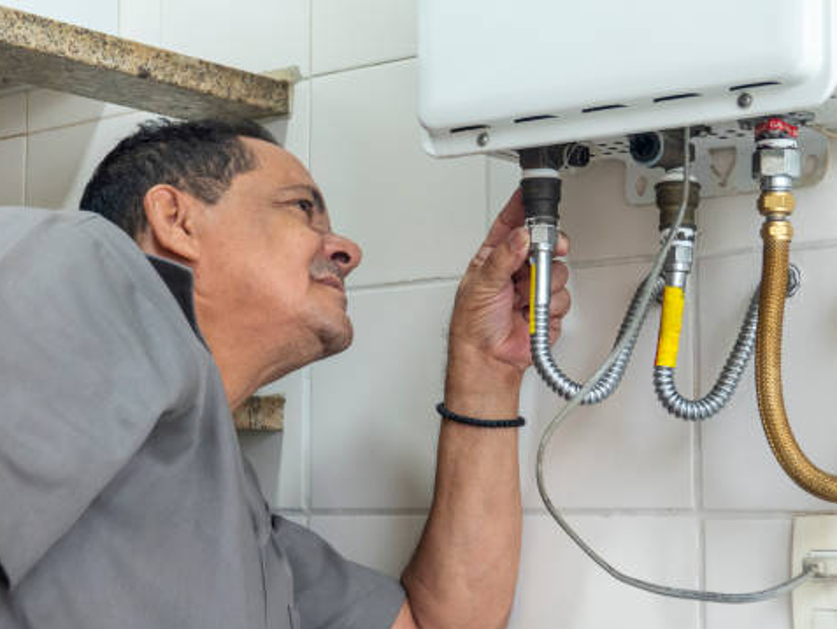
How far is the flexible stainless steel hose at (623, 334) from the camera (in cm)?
105.3
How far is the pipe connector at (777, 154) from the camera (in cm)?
97.5
